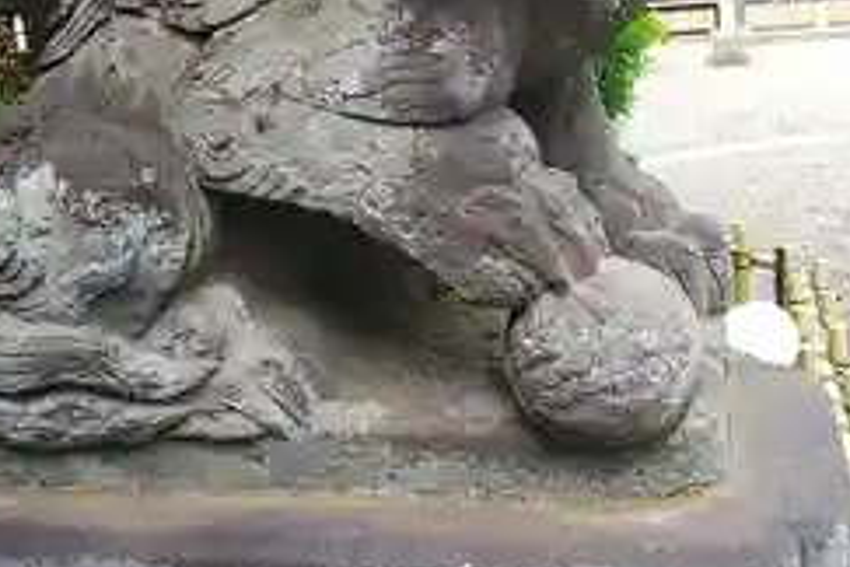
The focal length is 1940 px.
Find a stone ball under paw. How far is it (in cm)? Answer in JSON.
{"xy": [606, 358], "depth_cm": 155.1}
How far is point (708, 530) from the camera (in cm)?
154.8
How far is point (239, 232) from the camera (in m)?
1.767
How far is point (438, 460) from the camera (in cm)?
164.3
